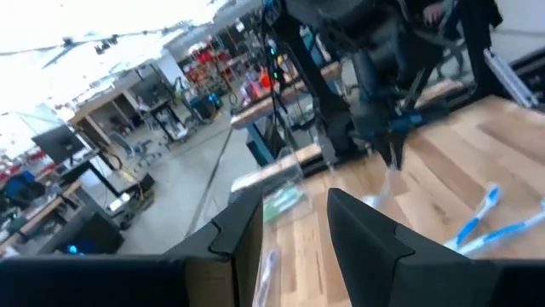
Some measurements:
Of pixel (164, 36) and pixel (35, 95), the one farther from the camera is pixel (164, 36).
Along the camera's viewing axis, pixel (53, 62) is 4.60 m out.
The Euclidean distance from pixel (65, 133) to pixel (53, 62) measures 1.93 m.
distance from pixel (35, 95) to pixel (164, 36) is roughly 2.47 m
